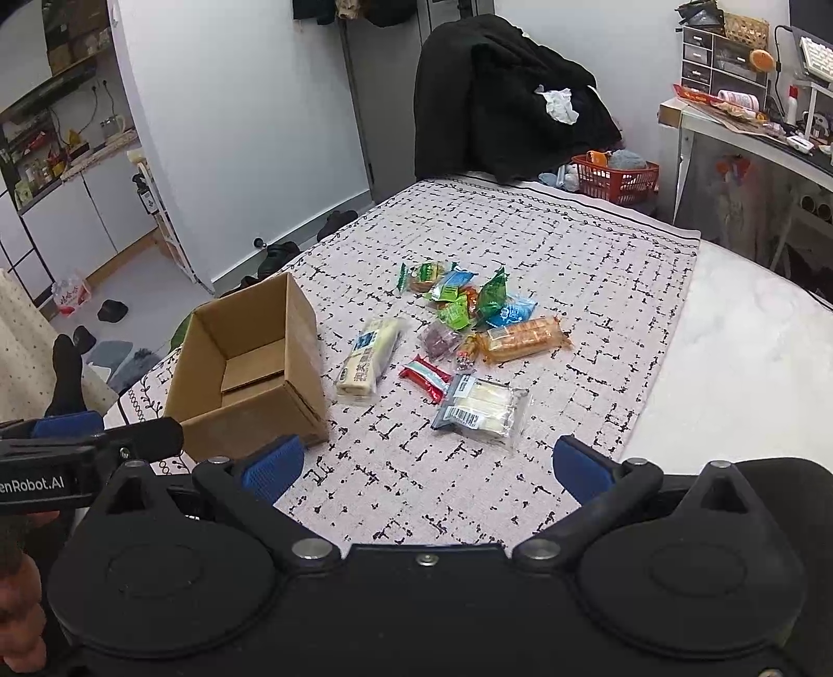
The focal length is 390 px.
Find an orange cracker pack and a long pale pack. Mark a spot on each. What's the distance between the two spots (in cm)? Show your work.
Orange cracker pack: at (521, 339), depth ≈ 40.7 cm
Long pale pack: at (368, 360), depth ≈ 42.4 cm
Gap across the image ≈ 16.6 cm
Depth gap = 42.4 - 40.7 = 1.7 cm
Total distance = sqrt(gap across the image^2 + depth gap^2) = sqrt(16.6^2 + 1.7^2) = 16.7 cm
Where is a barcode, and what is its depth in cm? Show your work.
Position in the image: (463, 417)
Edges: (446, 411), (478, 423)
Apparent size = sqrt((478 - 446)^2 + (423 - 411)^2) = 34 px
Real size ≈ 3.2 cm
Distance = focal length * real size / apparent size = 390 * 3.2 / 34 = 36.7 cm
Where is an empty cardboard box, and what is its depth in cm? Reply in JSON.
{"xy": [250, 365], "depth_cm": 48.4}
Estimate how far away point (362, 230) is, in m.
0.696
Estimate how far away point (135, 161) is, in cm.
117.4
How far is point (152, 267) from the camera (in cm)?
177.4
